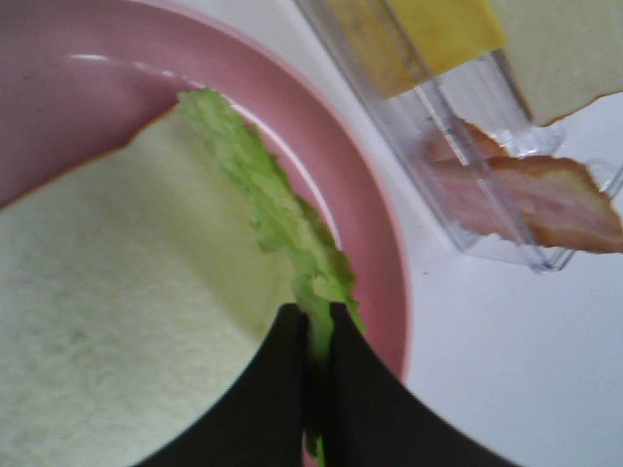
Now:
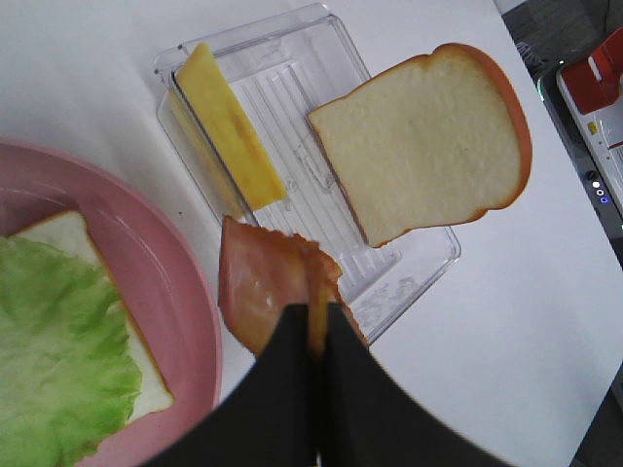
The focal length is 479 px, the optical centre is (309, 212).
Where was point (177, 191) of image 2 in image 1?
[310, 67]
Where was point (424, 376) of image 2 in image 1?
[595, 276]
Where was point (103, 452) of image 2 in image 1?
hidden
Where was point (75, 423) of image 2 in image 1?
hidden
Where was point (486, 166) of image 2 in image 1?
out of view
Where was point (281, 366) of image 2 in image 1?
on the gripper
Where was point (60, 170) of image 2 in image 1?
[185, 38]
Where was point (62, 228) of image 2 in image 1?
[199, 116]
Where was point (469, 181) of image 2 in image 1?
out of view
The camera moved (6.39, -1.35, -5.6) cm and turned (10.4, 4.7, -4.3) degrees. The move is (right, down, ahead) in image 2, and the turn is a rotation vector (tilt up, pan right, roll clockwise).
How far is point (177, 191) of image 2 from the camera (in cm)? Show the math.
In image 1: (310, 67)
Lens distortion: small
Without the rotation = (310, 67) rotated by (-10.4, -4.7, 4.3) degrees = (279, 157)
Shift in x = 279 - 177 = 102 px
Pixels from centre = 279 - 309 = -30 px
Depth = (focal length * move right - pixels from centre * move ahead) / shift = (479 * 6.39 - (-30) * (-5.6)) / 102 = (3060.81 - 168) / 102 = 2892.81 / 102 = 28.4 cm
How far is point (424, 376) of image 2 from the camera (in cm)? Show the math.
In image 1: (595, 276)
Lens distortion: small
Without the rotation = (595, 276) rotated by (-10.4, -4.7, 4.3) degrees = (547, 383)
Shift in x = 547 - 424 = 123 px
Pixels from centre = 547 - 309 = 238 px
Depth = (focal length * move right - pixels from centre * move ahead) / shift = (479 * 6.39 - 238 * (-5.6)) / 123 = (3060.81 - (-1332.8)) / 123 = 4393.61 / 123 = 35.7 cm
